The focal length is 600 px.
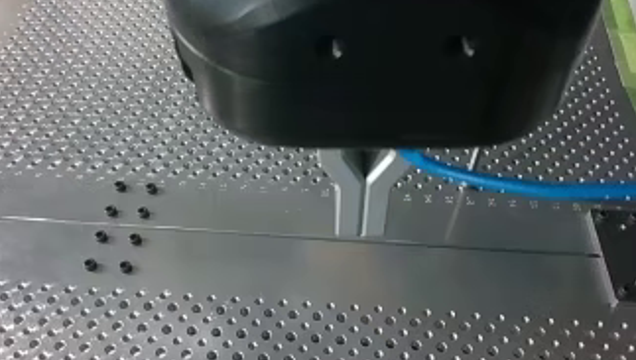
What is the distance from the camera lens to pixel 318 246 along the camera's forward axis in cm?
53.6

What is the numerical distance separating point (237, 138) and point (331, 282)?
199 millimetres

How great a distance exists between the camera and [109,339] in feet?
1.550

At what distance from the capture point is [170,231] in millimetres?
544

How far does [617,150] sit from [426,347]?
31.5cm

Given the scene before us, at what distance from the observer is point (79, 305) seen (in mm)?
492

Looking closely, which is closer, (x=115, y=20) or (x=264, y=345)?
(x=264, y=345)

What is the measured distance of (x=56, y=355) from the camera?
18.20 inches

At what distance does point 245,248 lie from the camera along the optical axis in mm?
533

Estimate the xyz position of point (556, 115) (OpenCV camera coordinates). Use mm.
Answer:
(260, -71, 659)

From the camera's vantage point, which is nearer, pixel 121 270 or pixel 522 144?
pixel 121 270

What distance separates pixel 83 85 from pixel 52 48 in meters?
0.086

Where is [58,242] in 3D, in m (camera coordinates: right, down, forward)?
(-0.232, 0.056, 0.533)

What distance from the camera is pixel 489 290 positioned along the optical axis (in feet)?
1.673

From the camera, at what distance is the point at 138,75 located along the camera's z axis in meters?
0.691

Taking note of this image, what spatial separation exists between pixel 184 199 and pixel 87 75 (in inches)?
8.96

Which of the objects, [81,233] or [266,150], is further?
[266,150]

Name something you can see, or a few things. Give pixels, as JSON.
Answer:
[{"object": "thin blue cable", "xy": [532, 185]}]
